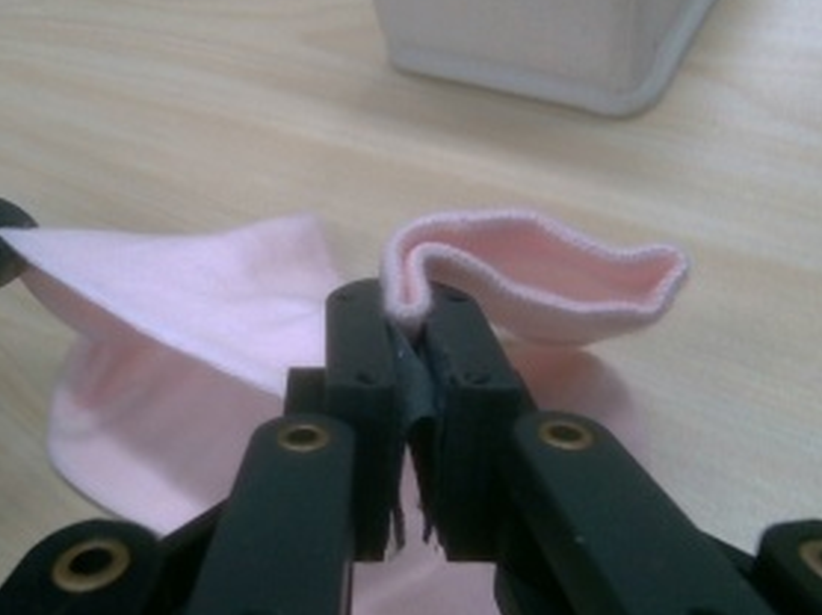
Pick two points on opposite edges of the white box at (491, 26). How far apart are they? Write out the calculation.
Actual span ≈ 11.2 cm
Opposite edges: (379, 26), (699, 26)
Span in the image = 699 - 379 = 320 px
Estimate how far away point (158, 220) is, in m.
0.260
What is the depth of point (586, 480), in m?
0.061
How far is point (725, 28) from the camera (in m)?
0.225
